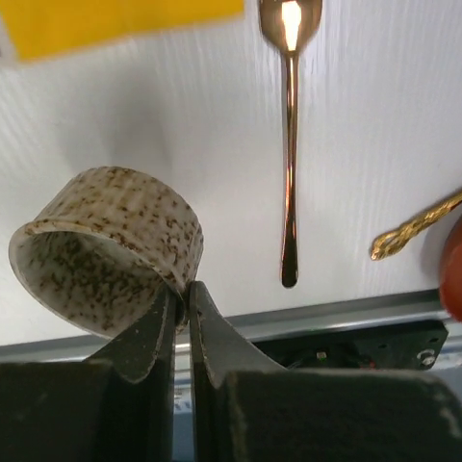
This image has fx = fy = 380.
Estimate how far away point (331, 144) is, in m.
0.185
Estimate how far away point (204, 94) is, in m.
0.165
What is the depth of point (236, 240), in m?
0.229
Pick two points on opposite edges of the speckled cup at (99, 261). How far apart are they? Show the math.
Actual size ≈ 7.3 cm
Edges: (49, 308), (174, 192)
Size in the image = √((174 − 49)² + (308 − 192)²) = 171 px
